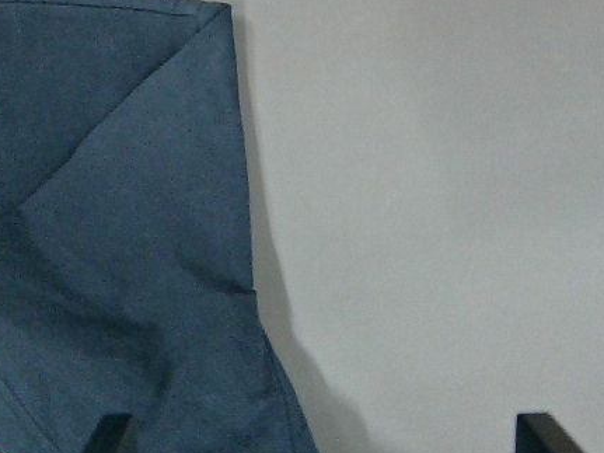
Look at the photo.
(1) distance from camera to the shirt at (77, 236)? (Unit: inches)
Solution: 12.3 inches.
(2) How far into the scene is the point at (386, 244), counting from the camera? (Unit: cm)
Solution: 29.8 centimeters.
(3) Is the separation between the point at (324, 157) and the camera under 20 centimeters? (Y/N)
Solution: N.
